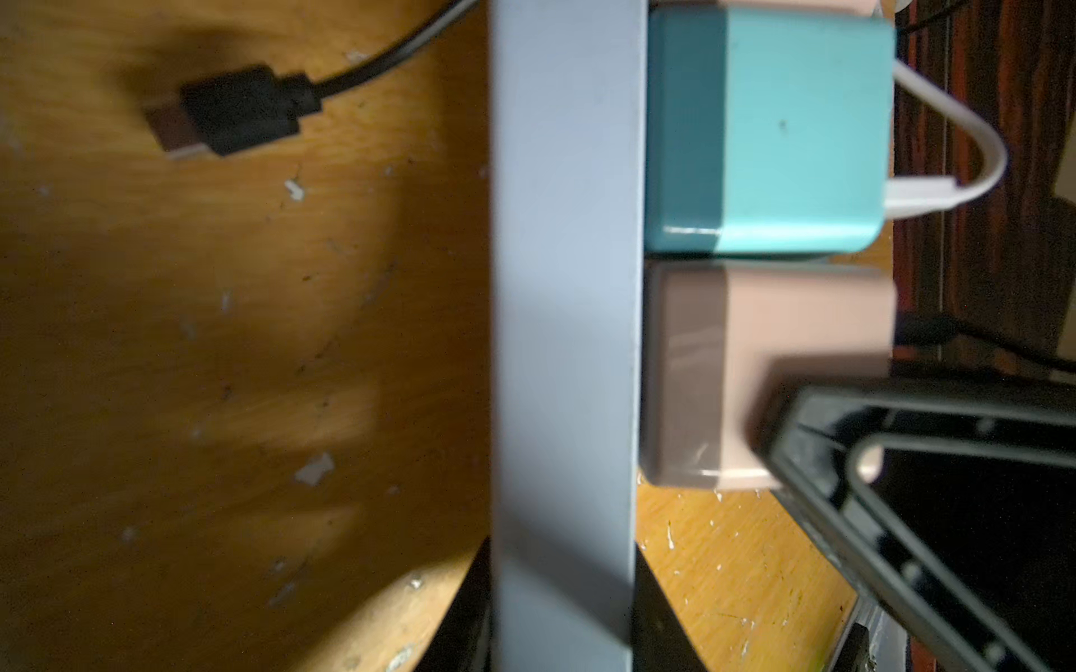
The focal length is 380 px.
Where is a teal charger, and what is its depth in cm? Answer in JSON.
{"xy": [771, 85], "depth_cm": 6.2}
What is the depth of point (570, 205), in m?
0.062
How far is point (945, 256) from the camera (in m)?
0.408
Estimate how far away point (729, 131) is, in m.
0.063
